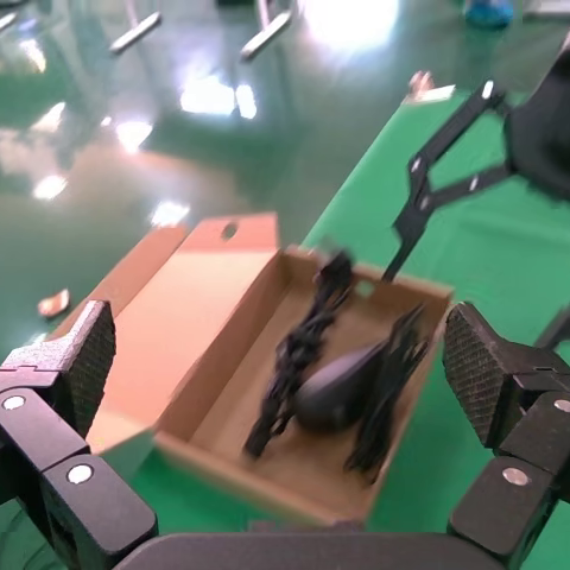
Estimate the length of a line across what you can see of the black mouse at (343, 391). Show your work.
True size: about 8.2 cm
Opposite edges: (296, 421), (378, 371)
Size in the image = sqrt((378 - 296)^2 + (421 - 371)^2) = 96 px
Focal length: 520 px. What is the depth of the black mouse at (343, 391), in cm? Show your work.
Depth = focal length * true size / size in the image = 520 * 8.2 / 96 = 44.4 cm
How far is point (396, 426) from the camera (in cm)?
43.6
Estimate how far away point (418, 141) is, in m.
0.721
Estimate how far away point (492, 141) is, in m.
0.674
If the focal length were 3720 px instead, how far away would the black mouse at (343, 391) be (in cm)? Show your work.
Depth = focal length * true size / size in the image = 3720 * 8.2 / 96 = 317.7 cm
